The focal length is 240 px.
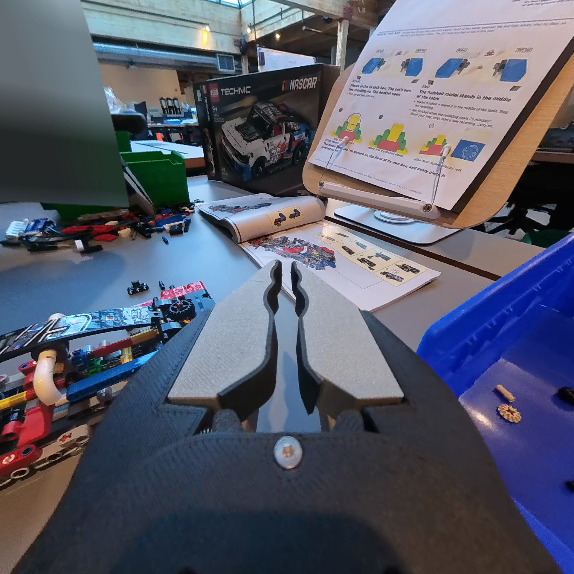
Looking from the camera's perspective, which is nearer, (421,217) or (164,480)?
(164,480)

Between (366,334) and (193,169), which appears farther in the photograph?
(193,169)

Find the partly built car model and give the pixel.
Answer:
(93, 341)

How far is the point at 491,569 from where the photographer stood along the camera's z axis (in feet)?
0.12

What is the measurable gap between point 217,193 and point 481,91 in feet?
1.95

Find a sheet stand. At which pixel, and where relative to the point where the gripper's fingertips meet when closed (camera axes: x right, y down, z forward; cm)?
(435, 108), offset (21.7, -24.6, 19.9)

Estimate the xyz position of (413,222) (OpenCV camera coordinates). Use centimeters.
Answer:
(25.2, -13.0, 48.2)

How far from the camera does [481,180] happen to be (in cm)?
31.5

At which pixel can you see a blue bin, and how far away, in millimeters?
(512, 357), 217 millimeters

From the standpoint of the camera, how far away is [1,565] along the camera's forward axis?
119 millimetres

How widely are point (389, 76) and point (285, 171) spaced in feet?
0.94

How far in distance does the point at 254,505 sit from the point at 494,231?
2.47 metres

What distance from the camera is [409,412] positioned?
6.1cm

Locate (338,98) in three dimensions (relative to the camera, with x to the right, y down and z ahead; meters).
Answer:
(0.097, -0.354, 0.453)

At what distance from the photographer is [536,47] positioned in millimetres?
289

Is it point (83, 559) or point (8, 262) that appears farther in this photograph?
point (8, 262)

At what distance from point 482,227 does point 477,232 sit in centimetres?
143.7

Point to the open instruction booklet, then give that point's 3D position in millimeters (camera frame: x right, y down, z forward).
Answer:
(357,264), at (103, -34, 355)

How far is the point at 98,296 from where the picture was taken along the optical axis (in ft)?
0.98

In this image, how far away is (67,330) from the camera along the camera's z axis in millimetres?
155

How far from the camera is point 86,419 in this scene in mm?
168
